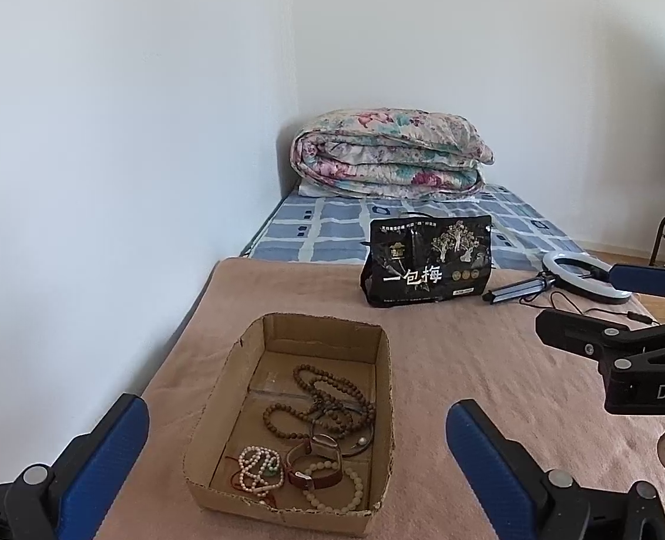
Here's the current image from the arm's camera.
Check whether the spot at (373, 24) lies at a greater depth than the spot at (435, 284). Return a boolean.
true
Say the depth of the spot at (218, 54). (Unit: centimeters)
65.7 centimeters
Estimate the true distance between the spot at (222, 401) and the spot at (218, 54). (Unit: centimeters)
69.4 centimeters
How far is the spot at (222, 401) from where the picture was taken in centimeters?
34.8 centimeters
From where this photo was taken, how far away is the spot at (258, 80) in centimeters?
96.1 centimeters
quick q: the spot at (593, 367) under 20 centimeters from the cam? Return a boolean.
false
